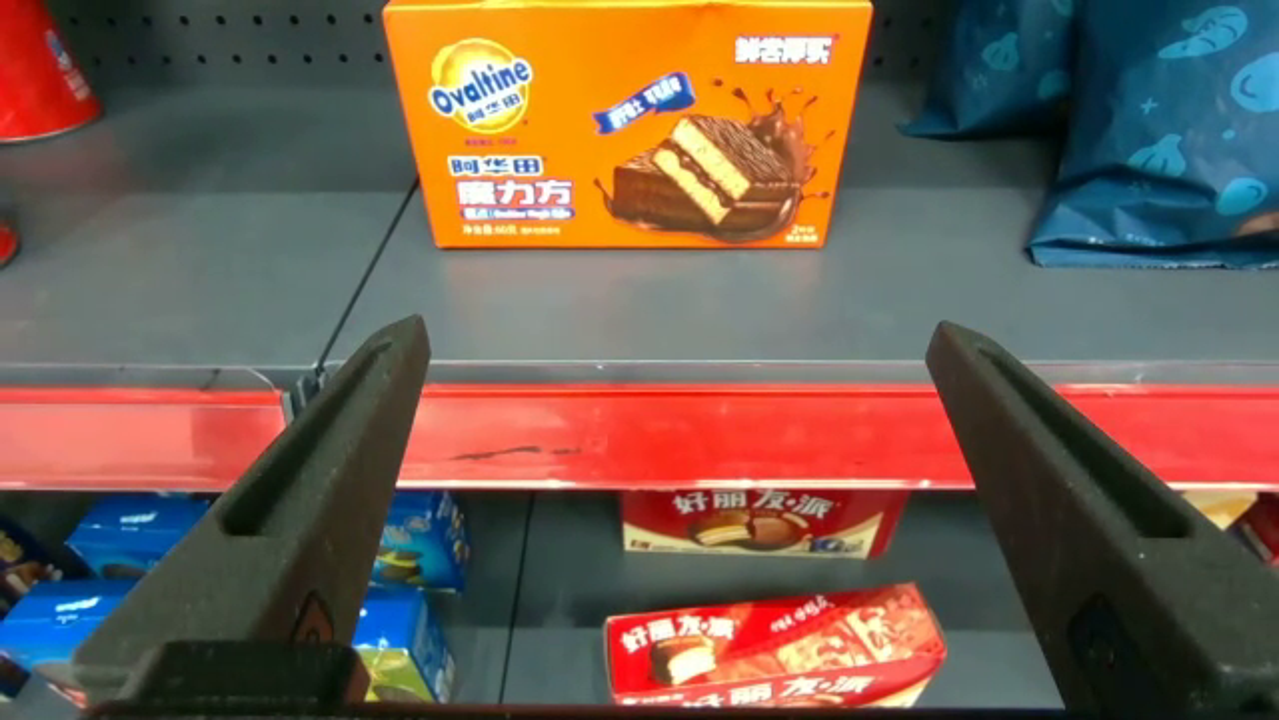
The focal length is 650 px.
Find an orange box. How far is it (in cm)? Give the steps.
Pixel: (630, 119)
Edges: (408, 123), (848, 123)
Size in pixels = 848 − 408 = 440 px
True size ≈ 18.4 cm
Distance = focal length × true size / size in pixels = 650 × 18.4 / 440 = 27.2 cm
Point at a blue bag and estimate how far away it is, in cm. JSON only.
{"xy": [1160, 101], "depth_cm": 27.1}
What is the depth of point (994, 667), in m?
0.568
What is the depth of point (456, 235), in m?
0.300
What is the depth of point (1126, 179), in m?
0.283
